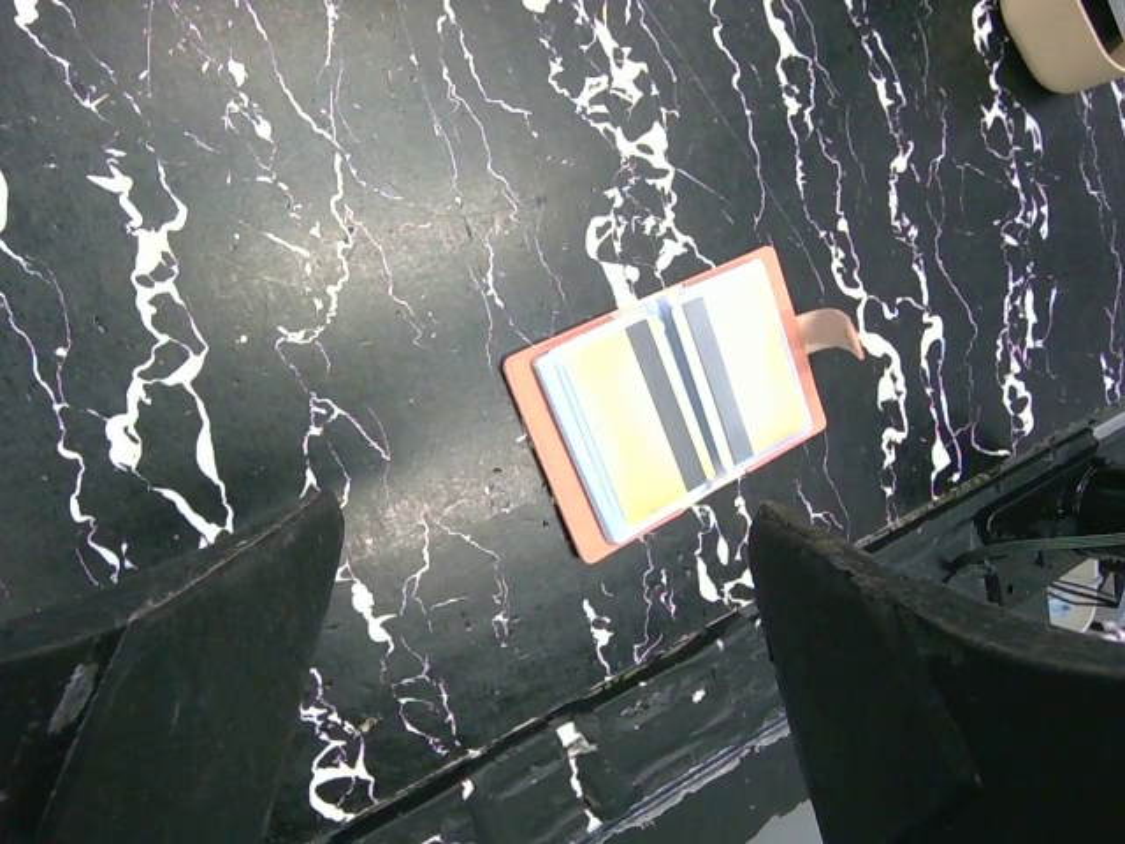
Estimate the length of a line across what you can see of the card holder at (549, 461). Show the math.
Actual size ≈ 10.2 cm
Edges: (651, 293), (733, 480)
Size in the image = sqrt((733 - 651)^2 + (480 - 293)^2) = 204 px
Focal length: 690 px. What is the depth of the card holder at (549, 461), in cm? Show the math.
Distance from the camera = focal length * actual size / size in the image = 690 * 10.2 / 204 = 34.5 cm
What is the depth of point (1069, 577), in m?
0.470
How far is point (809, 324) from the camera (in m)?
0.364
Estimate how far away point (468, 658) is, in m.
0.312
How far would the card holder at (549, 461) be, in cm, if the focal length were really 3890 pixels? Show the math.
Distance from the camera = focal length * actual size / size in the image = 3890 * 10.2 / 204 = 194.5 cm
